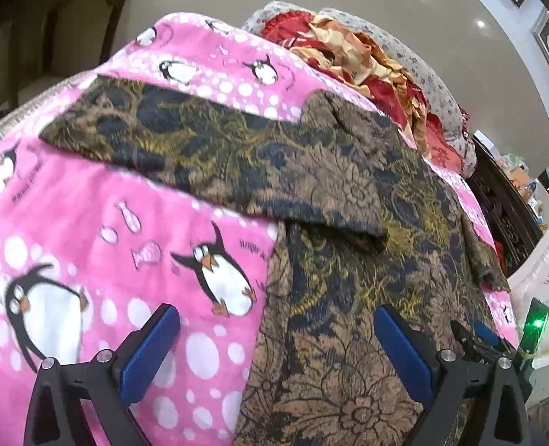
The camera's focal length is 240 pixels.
Input: checking depth order, the point at [455, 168] or the point at [282, 144] nearer the camera?
a: the point at [282, 144]
b: the point at [455, 168]
Output: a
Input: Find the depth of the point at [425, 290].
a: 21 centimetres
b: 11 centimetres
Output: a
Input: Find the distance between the point at [425, 290] and the point at [455, 168].
a: 94 centimetres
b: 353 centimetres
c: 146 centimetres
d: 227 centimetres
Output: a
Input: Estimate depth: the point at [368, 46].
a: 124 centimetres
b: 59 centimetres
c: 259 centimetres
Output: b
Input: how far is the point at [175, 82] from the point at [368, 46] in real life
a: 136 centimetres
b: 73 centimetres
Output: b
Input: The point at [295, 163] is how far from the camera?
a: 10 centimetres
b: 20 centimetres
c: 41 centimetres
Output: b
Input: What depth would a depth sensor at the camera report for the point at [439, 135]?
a: 43 centimetres
b: 21 centimetres
c: 85 centimetres
Output: c
